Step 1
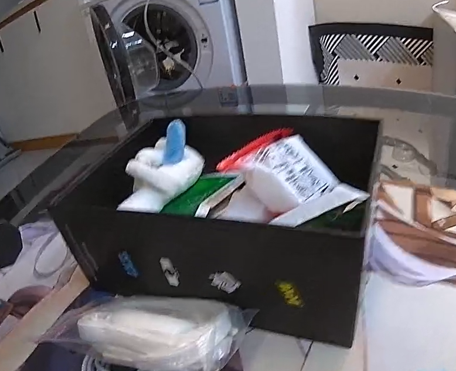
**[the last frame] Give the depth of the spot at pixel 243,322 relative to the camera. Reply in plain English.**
The camera is separated from the spot at pixel 243,322 by 6.4 in.

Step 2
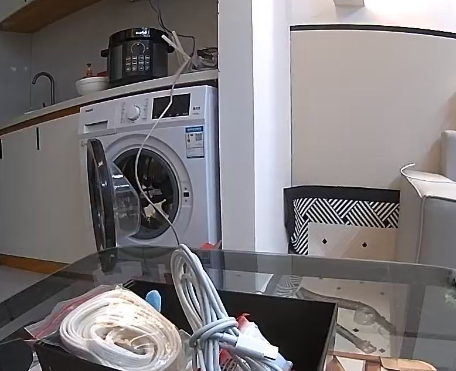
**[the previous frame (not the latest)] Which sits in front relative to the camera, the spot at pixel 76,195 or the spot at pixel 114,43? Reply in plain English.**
Between the spot at pixel 76,195 and the spot at pixel 114,43, the one that comes first in depth is the spot at pixel 76,195.

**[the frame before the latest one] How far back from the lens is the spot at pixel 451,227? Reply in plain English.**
The distance between the lens and the spot at pixel 451,227 is 8.8 in.

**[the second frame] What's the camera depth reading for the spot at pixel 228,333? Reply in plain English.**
The distance between the lens and the spot at pixel 228,333 is 7.1 in.

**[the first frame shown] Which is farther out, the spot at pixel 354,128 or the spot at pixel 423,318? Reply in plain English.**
Between the spot at pixel 423,318 and the spot at pixel 354,128, the one that lies farther from the camera is the spot at pixel 354,128.

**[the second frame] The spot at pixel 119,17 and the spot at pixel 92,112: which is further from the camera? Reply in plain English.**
Of the two, the spot at pixel 119,17 and the spot at pixel 92,112, the farther is the spot at pixel 119,17.

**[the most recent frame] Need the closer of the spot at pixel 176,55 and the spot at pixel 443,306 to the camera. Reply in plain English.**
Comparing the spot at pixel 176,55 with the spot at pixel 443,306, the nearer to the camera is the spot at pixel 443,306.

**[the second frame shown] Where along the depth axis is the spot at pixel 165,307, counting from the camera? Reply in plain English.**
The depth of the spot at pixel 165,307 is 11.2 in.

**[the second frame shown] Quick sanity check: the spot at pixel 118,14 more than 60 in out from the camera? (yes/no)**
Yes.

